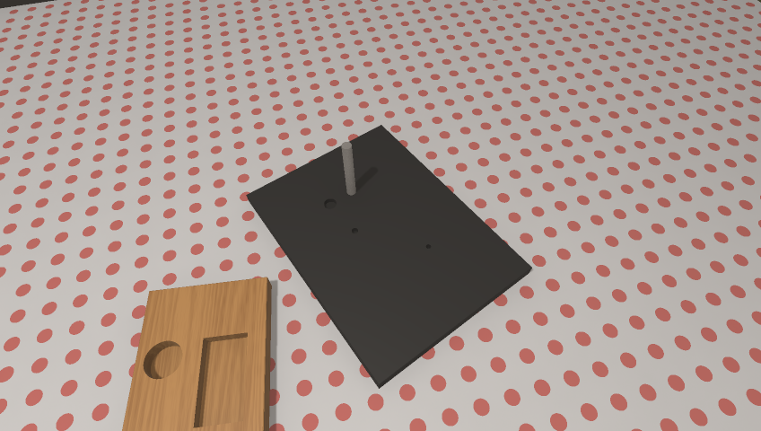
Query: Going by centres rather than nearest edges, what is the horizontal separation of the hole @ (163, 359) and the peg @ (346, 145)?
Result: 19.5 cm
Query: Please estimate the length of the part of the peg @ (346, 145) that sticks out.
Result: 5.9 cm
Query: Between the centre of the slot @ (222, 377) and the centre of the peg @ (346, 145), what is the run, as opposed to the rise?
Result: 18.1 cm
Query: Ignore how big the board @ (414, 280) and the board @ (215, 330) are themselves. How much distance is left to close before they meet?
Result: 2.3 cm
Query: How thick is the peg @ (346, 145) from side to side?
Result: 0.8 cm
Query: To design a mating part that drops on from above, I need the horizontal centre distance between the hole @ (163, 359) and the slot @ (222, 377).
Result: 4.5 cm
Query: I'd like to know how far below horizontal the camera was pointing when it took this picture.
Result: 55°
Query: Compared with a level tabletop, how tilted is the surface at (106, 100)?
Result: 0°
